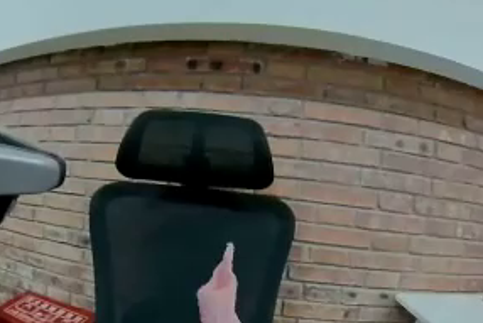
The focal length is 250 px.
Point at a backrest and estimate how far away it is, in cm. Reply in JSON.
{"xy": [157, 239], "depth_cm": 66.6}
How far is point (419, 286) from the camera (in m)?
0.701
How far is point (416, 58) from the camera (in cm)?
57.5
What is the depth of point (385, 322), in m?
0.723
